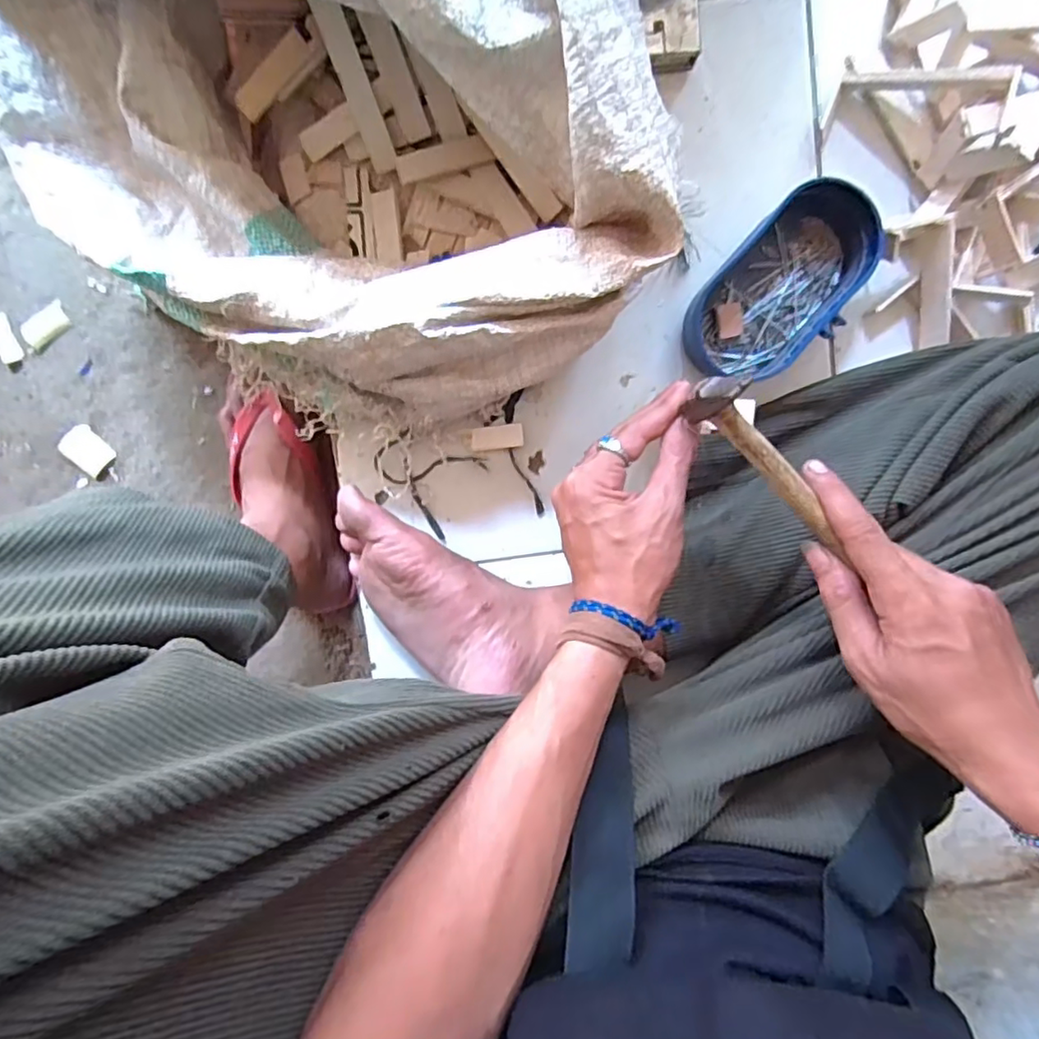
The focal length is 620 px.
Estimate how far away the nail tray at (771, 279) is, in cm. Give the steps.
Edges: (870, 199), (705, 376)
True size ≈ 18.0 cm
Apparent size = √((870 - 705)² + (376 - 199)²) = 242 px
Distance from the camera = focal length · true size / apparent size = 620 · 18.0 / 242 = 46.1 cm
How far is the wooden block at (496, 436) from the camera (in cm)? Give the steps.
Edges: (470, 441), (523, 435)
True size ≈ 4.2 cm
Apparent size = √((523 - 470)² + (441 - 435)²) = 53 px
Distance from the camera = focal length · true size / apparent size = 620 · 4.2 / 53 = 49.1 cm
